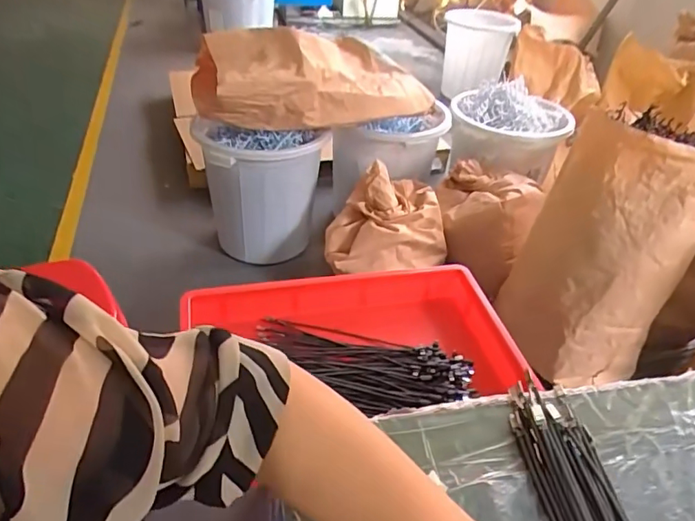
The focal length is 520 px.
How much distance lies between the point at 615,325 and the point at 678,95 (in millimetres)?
1402

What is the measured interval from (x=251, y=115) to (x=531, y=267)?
949mm

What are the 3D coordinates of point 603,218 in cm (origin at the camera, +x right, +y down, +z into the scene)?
(63.6, -10.4, 130.7)

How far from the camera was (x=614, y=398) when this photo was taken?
48.1 centimetres

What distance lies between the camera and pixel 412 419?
0.443 metres

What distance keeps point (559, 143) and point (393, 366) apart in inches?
54.16

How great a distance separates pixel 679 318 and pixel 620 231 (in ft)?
1.693

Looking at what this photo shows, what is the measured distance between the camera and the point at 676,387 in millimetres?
493

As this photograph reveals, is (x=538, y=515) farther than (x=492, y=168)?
No

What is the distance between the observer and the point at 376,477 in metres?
0.313

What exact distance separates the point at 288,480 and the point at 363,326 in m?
0.793

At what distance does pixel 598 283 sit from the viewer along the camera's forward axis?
4.438ft

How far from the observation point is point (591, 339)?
1.417 meters

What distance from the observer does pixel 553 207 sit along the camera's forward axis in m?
1.488

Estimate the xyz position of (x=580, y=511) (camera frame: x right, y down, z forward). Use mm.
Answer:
(172, 185, 388)

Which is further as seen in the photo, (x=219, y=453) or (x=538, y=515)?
(x=538, y=515)

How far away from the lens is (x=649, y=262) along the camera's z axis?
128.0cm

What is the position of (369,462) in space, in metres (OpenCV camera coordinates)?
(0.013, 0.122, 0.316)

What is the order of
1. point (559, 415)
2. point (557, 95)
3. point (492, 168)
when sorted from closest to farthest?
point (559, 415)
point (492, 168)
point (557, 95)

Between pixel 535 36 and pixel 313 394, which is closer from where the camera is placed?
pixel 313 394

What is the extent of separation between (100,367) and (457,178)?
5.410ft

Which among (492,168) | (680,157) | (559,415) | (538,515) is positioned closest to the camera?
(538,515)

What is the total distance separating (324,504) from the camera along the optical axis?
1.031ft
